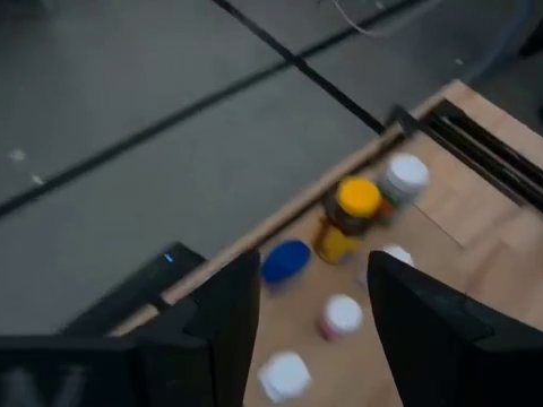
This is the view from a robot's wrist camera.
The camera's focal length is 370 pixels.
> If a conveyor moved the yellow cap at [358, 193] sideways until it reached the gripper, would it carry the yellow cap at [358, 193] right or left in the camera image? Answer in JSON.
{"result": "left"}
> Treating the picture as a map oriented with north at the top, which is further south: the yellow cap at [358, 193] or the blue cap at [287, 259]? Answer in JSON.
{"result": "the blue cap"}
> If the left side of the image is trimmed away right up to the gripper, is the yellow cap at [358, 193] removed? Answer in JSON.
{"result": "no"}
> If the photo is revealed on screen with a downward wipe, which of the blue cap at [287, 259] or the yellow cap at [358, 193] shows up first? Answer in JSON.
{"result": "the yellow cap"}
